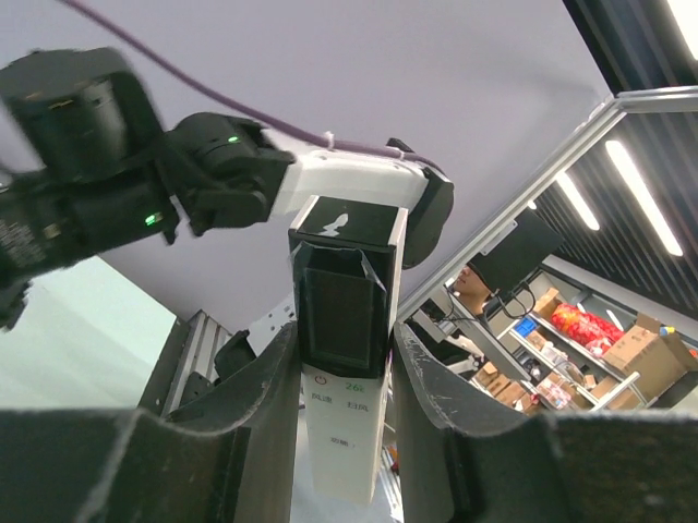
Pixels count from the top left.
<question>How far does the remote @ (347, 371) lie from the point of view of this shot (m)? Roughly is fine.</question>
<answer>0.14 meters</answer>
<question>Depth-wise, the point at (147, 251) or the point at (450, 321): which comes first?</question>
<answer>the point at (147, 251)</answer>
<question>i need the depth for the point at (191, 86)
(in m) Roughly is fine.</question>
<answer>0.70 meters</answer>
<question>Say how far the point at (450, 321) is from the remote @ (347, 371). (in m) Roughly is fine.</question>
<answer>1.01 meters</answer>
